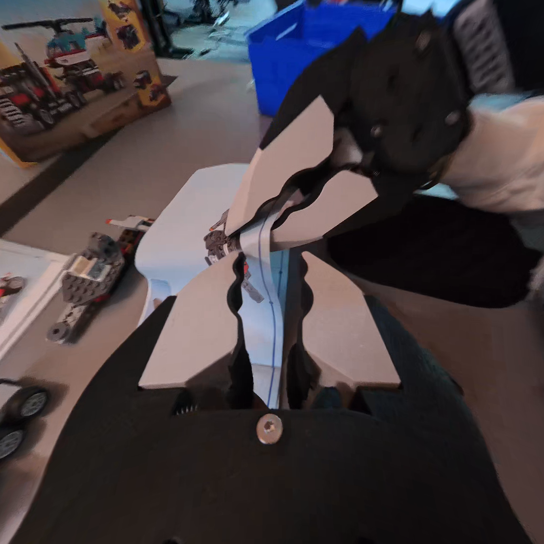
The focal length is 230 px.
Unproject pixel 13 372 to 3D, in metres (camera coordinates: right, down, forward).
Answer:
(-0.210, 0.082, 0.186)

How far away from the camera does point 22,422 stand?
6.48 inches

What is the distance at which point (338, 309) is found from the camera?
8.6 cm

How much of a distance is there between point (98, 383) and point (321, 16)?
61.4 cm

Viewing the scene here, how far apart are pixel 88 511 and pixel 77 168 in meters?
0.426

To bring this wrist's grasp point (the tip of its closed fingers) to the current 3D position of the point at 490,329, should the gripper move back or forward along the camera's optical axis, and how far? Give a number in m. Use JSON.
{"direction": "forward", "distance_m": 0.053}

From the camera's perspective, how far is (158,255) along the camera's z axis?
0.174m

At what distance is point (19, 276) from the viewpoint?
23.1 cm

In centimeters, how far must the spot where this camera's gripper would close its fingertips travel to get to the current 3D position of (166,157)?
29.8

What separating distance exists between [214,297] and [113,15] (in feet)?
1.512

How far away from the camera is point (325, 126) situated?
12.4 cm

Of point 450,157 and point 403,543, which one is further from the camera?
point 450,157

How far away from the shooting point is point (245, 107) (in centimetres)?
41.7

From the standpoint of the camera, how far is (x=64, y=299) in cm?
20.0

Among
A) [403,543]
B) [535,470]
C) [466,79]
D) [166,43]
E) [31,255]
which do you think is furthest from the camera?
[166,43]

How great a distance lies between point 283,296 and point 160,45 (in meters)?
3.495

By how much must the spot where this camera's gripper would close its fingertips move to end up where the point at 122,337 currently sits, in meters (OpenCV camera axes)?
(-0.130, 0.067, 0.056)

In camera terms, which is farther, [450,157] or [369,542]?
[450,157]

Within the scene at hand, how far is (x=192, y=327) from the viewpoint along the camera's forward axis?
0.079m

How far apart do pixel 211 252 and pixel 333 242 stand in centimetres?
13.3

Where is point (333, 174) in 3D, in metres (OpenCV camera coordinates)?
(0.036, -0.057, 0.133)

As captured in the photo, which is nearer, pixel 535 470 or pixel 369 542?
pixel 369 542

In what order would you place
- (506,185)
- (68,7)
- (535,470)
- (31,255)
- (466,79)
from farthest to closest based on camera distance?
(68,7) > (31,255) > (506,185) > (535,470) > (466,79)

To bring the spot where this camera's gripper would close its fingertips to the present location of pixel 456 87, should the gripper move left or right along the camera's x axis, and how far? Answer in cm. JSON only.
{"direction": "right", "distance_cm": 9.5}

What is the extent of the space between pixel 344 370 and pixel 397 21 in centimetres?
15.9

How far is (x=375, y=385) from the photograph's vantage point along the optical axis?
0.203 ft

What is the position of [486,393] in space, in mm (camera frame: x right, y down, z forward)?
(161, 91, 171)
